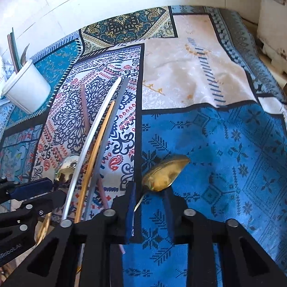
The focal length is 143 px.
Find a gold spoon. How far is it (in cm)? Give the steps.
Position in the image: (165, 174)
Edge pixels: (156, 164), (173, 181)
Size in the image = sqrt((173 - 156)**2 + (181 - 164)**2) = 24 px
Actual size ~ 2.0 cm
Distance from the camera = focal length * actual size / size in the image = 143 * 2.0 / 24 = 11.9 cm
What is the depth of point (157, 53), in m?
0.209
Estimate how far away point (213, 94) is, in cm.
15.4
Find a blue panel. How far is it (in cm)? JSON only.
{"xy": [232, 160], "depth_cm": 11.9}
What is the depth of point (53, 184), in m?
0.145
